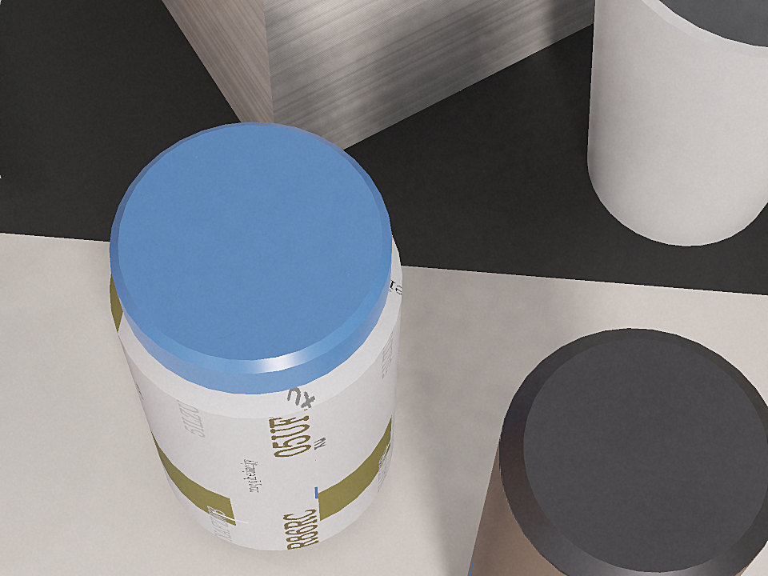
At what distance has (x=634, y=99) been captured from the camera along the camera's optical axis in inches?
15.53

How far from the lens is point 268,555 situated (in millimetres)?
416

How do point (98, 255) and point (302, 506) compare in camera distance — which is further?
point (98, 255)

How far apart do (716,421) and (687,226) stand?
0.159 meters

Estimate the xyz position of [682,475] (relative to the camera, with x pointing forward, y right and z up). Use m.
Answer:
(0.287, 0.054, -0.034)

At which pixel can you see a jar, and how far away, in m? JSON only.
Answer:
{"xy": [262, 329], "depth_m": 0.310}

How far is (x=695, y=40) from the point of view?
13.87 inches

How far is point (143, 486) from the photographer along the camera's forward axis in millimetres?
424

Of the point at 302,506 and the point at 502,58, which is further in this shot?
the point at 502,58

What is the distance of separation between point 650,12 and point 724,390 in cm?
10.2

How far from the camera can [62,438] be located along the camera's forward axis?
43.0cm

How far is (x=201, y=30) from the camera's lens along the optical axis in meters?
0.462

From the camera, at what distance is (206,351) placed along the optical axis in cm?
30.8

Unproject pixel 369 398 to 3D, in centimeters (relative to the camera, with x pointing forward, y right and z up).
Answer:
(34.5, -0.3, -2.4)

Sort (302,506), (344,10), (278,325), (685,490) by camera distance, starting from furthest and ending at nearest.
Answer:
(344,10) > (302,506) > (278,325) > (685,490)

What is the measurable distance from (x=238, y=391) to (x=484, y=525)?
58 millimetres

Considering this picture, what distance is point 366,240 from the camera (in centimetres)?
31.9

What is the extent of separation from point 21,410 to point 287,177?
145 mm
